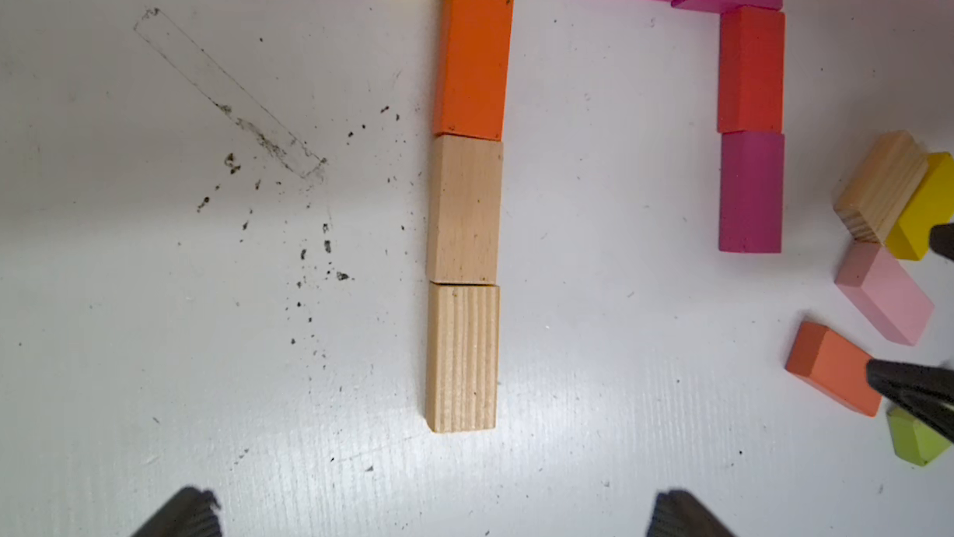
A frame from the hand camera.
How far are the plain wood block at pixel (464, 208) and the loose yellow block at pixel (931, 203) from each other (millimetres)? 295
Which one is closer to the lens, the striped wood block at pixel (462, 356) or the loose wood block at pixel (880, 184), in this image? striped wood block
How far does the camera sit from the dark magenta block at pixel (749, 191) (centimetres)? 27.0
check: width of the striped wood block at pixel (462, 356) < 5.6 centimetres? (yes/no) Yes.
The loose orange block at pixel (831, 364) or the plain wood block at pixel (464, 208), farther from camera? loose orange block
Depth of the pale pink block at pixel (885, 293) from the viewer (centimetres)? 30.0
